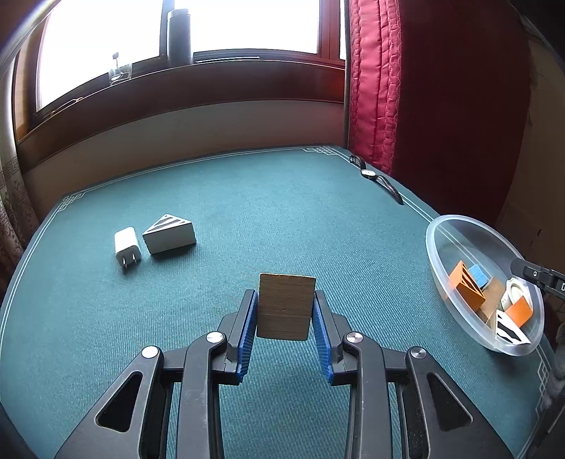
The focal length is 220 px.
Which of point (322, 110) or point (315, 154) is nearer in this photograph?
point (315, 154)

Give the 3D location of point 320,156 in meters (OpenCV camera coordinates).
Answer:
(0.087, -0.186, 0.462)

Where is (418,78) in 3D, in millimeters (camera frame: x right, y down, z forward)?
(270, -317, 275)

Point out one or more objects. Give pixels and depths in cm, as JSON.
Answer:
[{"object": "bench", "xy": [247, 219], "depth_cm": 27.1}]

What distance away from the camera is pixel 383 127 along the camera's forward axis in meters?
0.379

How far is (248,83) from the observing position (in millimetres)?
421

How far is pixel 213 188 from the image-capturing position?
333 millimetres

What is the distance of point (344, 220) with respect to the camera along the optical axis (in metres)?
0.276

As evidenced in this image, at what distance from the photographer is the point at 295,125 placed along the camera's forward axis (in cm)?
52.0

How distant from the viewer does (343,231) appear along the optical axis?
25.9 cm

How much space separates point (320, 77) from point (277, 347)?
24.09 inches

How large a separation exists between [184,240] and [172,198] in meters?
0.125

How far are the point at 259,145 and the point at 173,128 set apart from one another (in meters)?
0.227

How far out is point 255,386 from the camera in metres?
0.124

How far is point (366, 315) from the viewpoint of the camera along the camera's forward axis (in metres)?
0.170

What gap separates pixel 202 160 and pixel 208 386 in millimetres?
464

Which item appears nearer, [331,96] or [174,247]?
[174,247]

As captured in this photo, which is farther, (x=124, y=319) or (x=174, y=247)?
(x=174, y=247)
